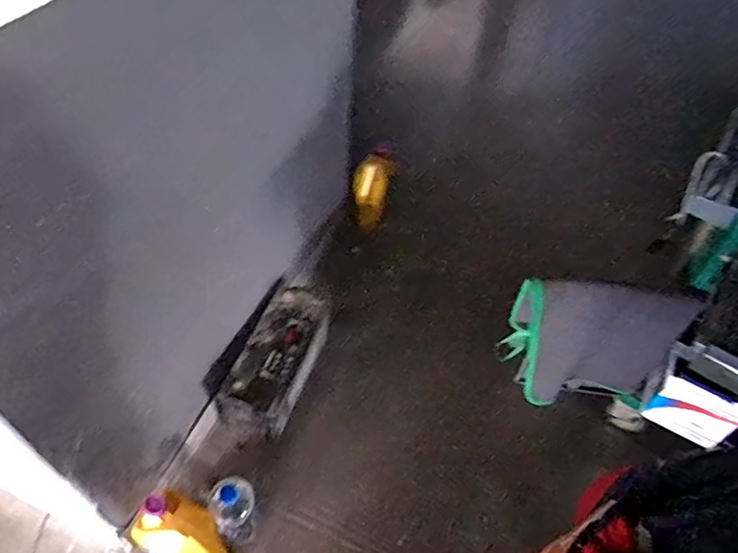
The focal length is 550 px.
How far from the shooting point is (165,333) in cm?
144.5

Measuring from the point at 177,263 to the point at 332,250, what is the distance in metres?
0.556

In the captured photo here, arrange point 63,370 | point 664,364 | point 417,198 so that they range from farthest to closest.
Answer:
point 417,198, point 664,364, point 63,370

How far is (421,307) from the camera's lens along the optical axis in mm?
1645

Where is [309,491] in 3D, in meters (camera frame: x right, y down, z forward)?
(-0.166, 0.601, 1.540)

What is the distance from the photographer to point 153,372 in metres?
1.401

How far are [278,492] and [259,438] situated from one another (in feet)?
0.519

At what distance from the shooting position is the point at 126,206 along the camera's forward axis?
1.386 meters

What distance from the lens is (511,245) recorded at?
1574 millimetres

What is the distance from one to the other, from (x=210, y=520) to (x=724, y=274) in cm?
123.4

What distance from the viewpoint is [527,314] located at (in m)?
1.354

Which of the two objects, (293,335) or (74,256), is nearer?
(74,256)

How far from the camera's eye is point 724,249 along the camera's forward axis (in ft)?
3.614

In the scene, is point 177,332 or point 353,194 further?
point 353,194

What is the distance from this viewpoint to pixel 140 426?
4.463 feet

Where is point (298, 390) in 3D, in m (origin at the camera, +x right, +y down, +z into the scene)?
(-0.193, 0.312, 1.513)

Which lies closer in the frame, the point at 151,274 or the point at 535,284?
the point at 535,284

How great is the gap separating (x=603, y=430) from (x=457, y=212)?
79.7 cm

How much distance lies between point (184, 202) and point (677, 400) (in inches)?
55.00

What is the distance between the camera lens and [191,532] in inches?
45.54

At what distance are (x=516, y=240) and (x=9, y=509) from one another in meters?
1.519

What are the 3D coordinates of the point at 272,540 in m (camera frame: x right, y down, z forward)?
(-0.249, 0.679, 1.415)

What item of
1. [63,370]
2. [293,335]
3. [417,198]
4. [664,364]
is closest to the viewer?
[63,370]
